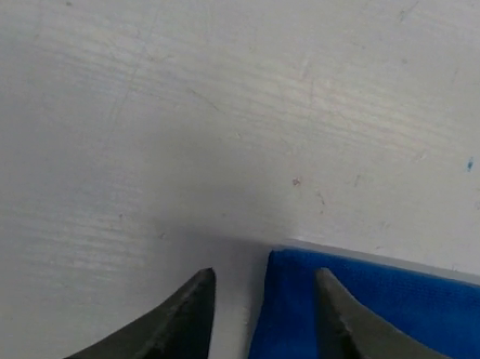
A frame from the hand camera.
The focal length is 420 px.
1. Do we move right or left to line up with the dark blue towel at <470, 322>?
Right
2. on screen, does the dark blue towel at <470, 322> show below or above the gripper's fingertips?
Below
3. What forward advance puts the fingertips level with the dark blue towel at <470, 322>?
7 mm
